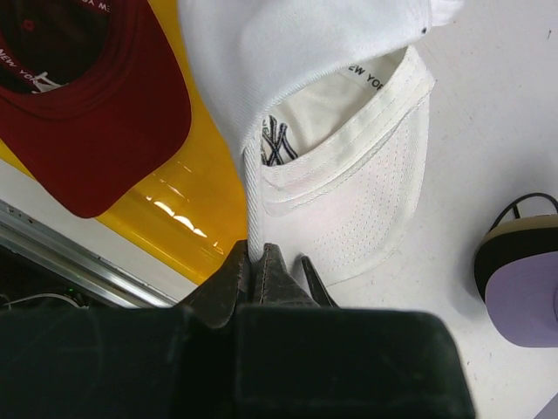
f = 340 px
How far is the yellow tray at [183, 209] from where the picture was taken? Use cm. -> about 35.5 centimetres
How far is the white cap at [349, 174] from where the picture was taken? Use cm. -> about 22.1 centimetres
How far is pixel [472, 338] from where the picture was taken? Use cm. -> about 54.7 centimetres
How far is pixel [148, 285] from where the picture was taken? Use cm. -> about 37.2 centimetres
How far is pixel [442, 303] from where the picture was taken? Use cm. -> about 50.4 centimetres
How far is pixel [495, 215] from where the picture was taken? Use cm. -> about 48.0 centimetres
What's the range from the camera to pixel [553, 148]? Use cm. -> about 47.3 centimetres
